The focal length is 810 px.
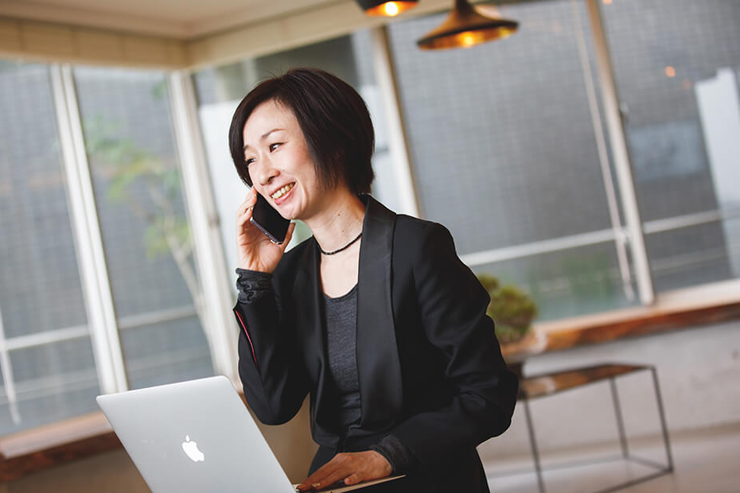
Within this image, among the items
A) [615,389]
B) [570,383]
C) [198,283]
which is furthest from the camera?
[198,283]

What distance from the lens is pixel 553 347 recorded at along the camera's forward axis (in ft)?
12.8

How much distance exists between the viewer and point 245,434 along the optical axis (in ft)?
3.81

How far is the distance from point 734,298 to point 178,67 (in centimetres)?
312

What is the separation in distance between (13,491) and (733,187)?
356 centimetres

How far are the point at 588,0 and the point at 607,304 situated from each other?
5.16 ft

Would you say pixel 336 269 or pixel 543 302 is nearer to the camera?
pixel 336 269

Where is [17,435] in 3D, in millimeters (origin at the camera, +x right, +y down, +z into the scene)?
(-1597, 855, 3628)

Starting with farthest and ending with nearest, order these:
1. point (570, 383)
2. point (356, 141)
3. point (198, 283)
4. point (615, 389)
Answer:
point (198, 283)
point (615, 389)
point (570, 383)
point (356, 141)

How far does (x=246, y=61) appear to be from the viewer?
14.9 ft

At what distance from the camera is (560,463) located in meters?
3.77

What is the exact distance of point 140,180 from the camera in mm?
4393

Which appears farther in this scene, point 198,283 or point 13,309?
point 198,283

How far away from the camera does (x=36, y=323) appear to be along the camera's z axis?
12.7ft

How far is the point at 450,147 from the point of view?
431 cm

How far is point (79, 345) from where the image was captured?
4020 mm

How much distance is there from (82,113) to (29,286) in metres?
0.93

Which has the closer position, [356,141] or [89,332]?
[356,141]

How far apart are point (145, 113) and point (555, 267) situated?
2.39 m

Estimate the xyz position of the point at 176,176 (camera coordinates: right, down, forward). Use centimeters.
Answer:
(-111, -40, 459)

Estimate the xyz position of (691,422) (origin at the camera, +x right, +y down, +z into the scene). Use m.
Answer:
(1.53, 0.84, 3.87)

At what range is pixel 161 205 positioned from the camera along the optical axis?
4.50 m

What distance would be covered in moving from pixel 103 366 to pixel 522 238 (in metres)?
2.25
